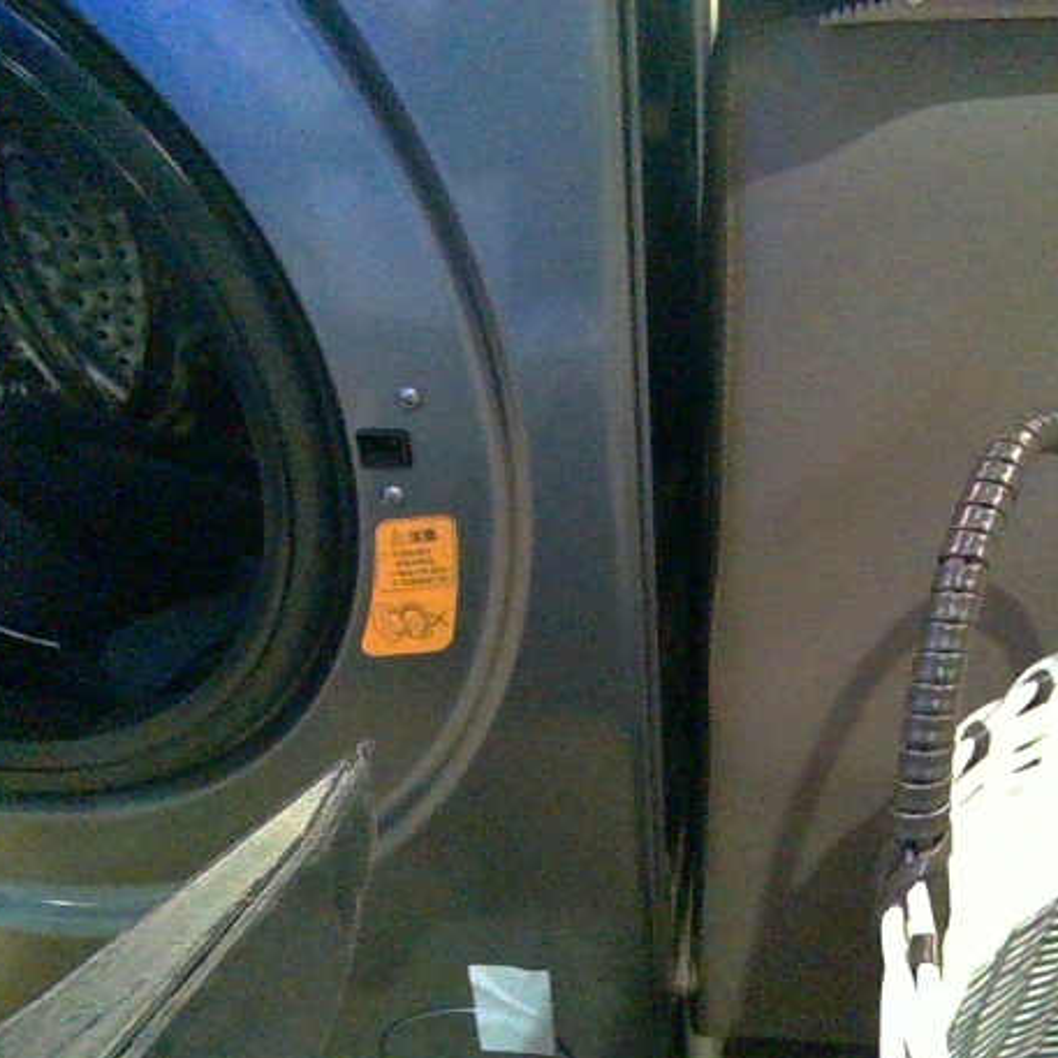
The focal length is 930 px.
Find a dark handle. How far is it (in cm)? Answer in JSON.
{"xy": [917, 846], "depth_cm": 20.3}
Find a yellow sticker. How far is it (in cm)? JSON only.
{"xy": [413, 600], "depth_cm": 34.7}
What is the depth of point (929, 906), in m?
0.20
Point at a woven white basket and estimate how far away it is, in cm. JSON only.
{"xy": [1047, 996], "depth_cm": 39.2}
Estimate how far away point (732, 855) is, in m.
0.44
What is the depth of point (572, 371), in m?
0.29
